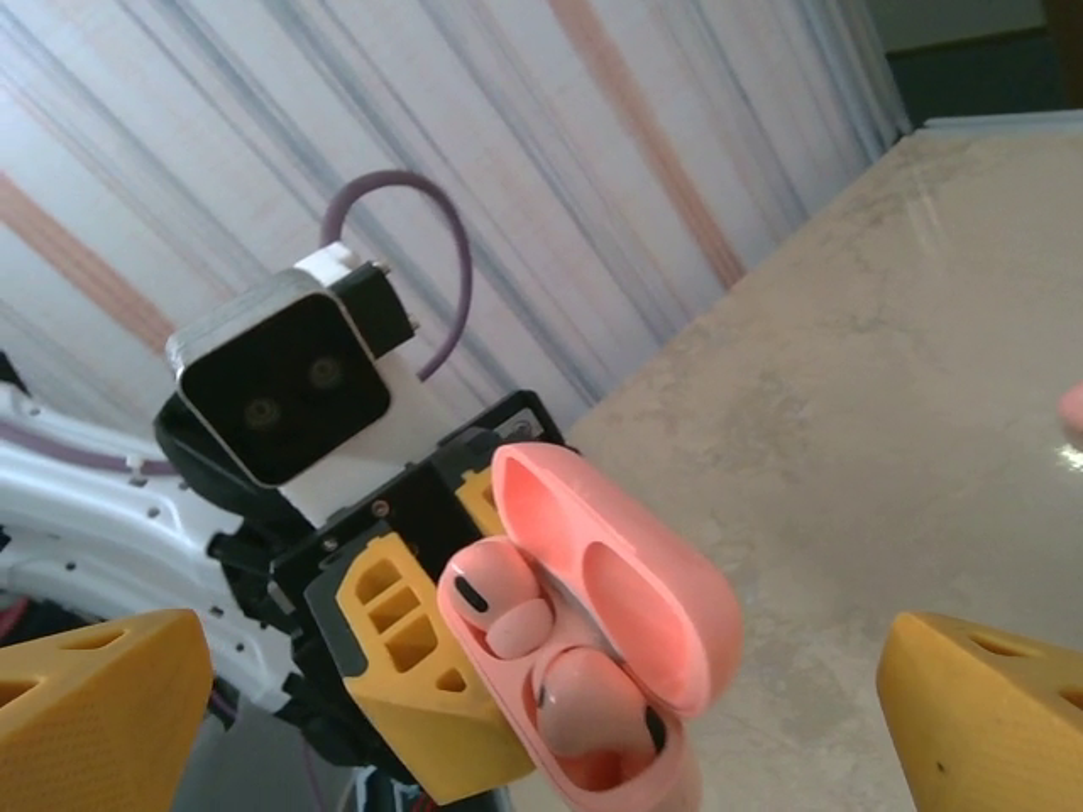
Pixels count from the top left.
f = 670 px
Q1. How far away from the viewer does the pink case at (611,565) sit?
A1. 10.5 cm.

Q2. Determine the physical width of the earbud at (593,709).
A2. 1.6 cm.

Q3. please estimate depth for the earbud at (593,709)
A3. 9.4 cm.

